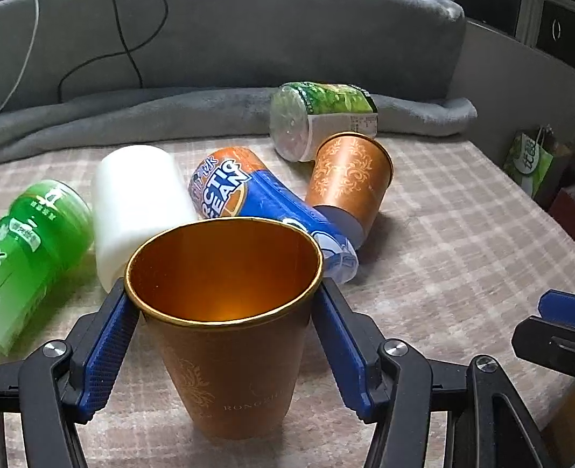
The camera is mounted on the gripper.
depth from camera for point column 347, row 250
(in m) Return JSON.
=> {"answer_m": 0.19}
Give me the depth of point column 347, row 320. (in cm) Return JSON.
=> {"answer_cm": 10}
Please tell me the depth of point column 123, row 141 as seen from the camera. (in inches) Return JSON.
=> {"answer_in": 13}
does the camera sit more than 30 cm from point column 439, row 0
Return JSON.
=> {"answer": true}
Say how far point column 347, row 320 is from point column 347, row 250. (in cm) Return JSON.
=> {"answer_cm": 10}
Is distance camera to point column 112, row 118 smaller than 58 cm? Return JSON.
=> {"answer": true}
